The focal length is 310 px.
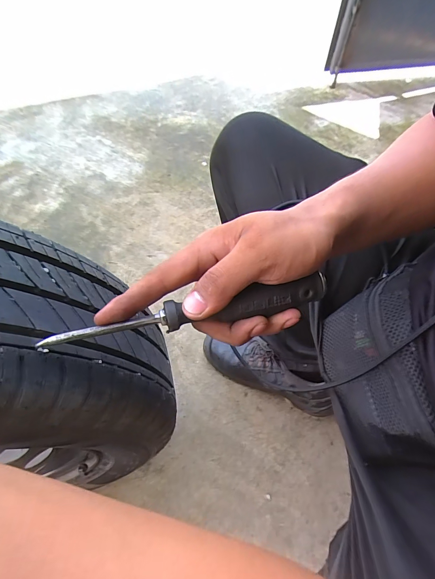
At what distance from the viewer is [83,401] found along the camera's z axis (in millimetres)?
211

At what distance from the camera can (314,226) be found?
0.679ft

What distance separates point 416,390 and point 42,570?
297mm

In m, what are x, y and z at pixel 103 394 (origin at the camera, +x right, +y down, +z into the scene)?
(-0.083, 0.077, 0.226)

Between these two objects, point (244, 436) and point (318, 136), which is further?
point (318, 136)

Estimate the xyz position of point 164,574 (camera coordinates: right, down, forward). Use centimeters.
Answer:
(-1.8, 9.8, 10.6)

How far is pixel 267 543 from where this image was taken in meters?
0.51

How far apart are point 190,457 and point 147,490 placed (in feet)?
0.29

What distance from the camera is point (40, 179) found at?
1.04 m

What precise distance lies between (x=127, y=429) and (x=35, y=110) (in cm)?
148.0

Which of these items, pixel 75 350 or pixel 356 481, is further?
pixel 356 481

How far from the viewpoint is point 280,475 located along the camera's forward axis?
0.57m

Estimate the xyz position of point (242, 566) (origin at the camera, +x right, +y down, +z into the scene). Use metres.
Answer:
(0.009, 0.107, 0.118)

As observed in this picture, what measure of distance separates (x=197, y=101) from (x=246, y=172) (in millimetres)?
1234

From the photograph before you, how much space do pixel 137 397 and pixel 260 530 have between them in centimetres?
43.8

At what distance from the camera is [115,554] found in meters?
0.11

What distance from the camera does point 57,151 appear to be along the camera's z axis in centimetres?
112.4

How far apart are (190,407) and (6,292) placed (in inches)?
19.97

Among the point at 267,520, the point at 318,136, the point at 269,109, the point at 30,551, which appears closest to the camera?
the point at 30,551

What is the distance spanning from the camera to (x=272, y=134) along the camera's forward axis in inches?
15.55

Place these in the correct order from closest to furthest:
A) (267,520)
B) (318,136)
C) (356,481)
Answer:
(356,481), (267,520), (318,136)

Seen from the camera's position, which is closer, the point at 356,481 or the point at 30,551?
the point at 30,551

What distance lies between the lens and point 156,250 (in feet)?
2.88
